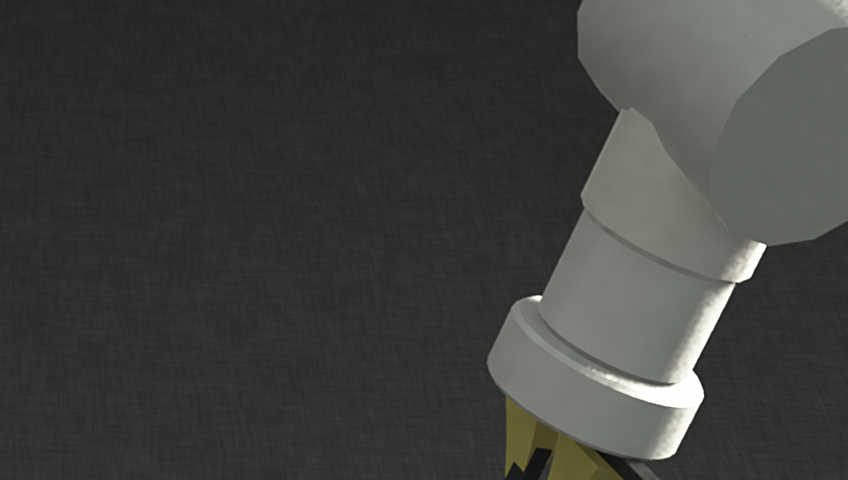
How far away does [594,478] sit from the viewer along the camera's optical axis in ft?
2.507

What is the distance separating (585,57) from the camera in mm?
772

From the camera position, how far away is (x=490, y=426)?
285.4 cm

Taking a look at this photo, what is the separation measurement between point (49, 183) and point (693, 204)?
2559 mm

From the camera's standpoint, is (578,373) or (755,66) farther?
(578,373)

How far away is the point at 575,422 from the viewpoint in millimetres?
750

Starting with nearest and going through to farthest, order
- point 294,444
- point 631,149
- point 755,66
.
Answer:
point 755,66 < point 631,149 < point 294,444

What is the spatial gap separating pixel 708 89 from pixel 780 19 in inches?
1.32

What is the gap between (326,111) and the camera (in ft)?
11.439

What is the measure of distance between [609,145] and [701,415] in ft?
7.297

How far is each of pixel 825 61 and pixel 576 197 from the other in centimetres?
267.9

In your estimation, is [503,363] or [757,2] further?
[503,363]

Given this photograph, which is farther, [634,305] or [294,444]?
[294,444]

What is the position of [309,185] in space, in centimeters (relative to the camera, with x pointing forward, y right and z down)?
(329.2, -18.3, -8.7)

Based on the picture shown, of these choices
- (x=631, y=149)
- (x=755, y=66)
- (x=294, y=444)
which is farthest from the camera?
(x=294, y=444)

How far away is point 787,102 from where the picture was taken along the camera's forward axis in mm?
697

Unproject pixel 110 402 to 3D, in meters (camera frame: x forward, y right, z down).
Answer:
(2.787, -0.424, 0.220)

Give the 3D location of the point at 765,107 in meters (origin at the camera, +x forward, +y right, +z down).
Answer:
(0.694, 0.115, -0.045)

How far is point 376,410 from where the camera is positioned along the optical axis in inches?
112.17

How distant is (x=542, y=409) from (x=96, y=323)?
2230mm

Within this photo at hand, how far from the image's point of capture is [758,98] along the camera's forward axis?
27.18 inches

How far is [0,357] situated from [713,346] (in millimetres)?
1045

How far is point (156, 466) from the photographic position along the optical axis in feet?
8.836
